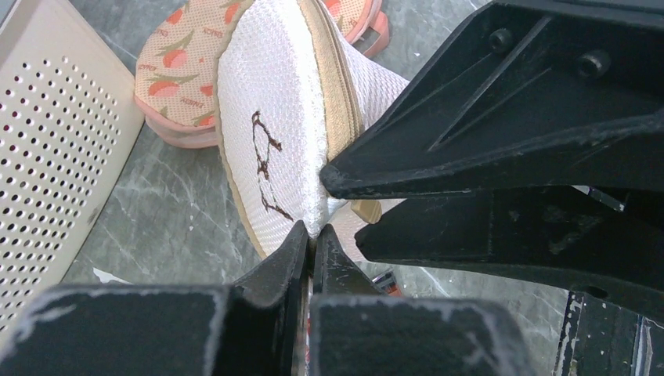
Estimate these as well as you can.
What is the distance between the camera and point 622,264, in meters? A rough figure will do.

0.10m

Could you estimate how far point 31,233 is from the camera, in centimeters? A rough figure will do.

26cm

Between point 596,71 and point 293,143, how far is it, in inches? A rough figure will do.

4in

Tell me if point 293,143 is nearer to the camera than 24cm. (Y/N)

Y

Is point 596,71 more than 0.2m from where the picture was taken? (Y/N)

N

